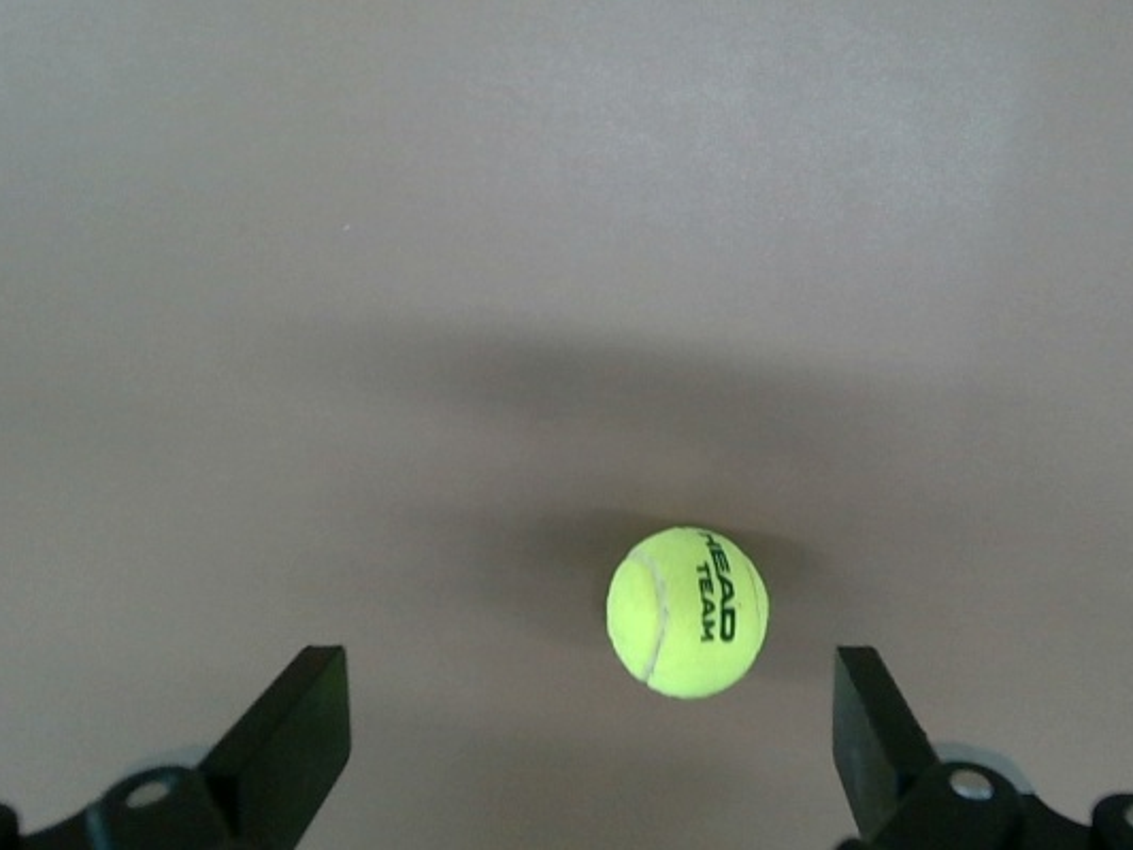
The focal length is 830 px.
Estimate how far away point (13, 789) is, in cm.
40.2
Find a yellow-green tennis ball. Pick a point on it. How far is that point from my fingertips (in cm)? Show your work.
Where the fingertips would meet: pixel (593, 660), depth ≈ 16.4 cm
Yellow-green tennis ball: pixel (688, 595), depth ≈ 31.4 cm
Ahead = object depth - fingertip depth = 31.4 - 16.4 = 15.0 cm
Right of the fingertips ≈ 2.7 cm
Down from the fingertips ≈ 3.2 cm
Total distance = √(ahead² + right² + down²) = √(15.0² + 2.7² + 3.2²) = 15.6 cm
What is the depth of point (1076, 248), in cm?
33.9
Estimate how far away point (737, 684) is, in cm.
37.6
